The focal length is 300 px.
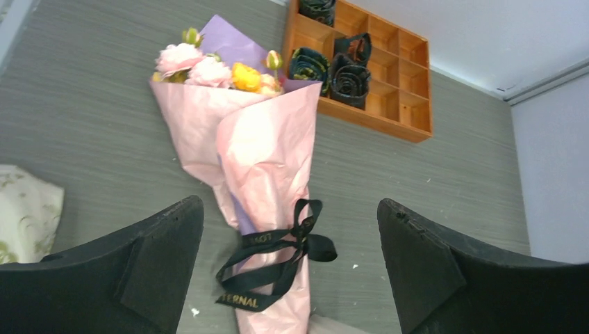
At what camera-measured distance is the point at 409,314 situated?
108 millimetres

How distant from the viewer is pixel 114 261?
0.249 feet

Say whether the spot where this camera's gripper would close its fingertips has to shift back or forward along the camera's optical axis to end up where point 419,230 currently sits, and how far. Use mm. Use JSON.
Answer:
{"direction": "back", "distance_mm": 50}

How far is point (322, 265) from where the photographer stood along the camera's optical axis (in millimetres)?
518

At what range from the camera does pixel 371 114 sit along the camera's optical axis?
59.1cm

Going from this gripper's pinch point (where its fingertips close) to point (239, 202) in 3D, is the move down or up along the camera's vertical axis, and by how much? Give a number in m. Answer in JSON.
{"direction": "down", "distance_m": 0.028}

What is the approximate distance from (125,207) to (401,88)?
24.20 inches

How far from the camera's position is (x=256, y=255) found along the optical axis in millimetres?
429

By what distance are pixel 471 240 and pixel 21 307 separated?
0.358 ft

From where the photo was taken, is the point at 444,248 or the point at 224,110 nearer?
the point at 444,248

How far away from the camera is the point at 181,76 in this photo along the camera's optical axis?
0.429 m

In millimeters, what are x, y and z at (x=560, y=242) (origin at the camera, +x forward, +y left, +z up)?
(708, -636, -175)

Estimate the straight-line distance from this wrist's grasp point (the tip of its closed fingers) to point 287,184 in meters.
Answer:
0.324

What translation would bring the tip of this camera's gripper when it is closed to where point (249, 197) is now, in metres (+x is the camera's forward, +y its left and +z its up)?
(0.275, 0.062, -0.023)

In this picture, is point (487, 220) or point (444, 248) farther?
point (487, 220)

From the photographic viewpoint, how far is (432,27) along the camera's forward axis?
2.264 ft

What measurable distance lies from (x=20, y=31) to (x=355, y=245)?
0.626m

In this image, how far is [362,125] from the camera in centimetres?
63.2

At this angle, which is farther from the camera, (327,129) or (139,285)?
(327,129)

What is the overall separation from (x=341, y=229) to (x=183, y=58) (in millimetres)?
381

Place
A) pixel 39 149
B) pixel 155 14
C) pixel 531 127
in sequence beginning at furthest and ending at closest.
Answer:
pixel 531 127
pixel 155 14
pixel 39 149

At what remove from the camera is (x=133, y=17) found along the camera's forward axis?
0.503 meters

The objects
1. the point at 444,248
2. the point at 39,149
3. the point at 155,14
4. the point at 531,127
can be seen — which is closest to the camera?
the point at 444,248

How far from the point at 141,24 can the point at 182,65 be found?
173mm

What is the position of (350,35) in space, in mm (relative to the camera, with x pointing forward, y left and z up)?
(619, -116, 276)

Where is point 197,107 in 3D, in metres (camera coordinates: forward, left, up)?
(0.415, 0.134, 0.085)

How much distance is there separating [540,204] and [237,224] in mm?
783
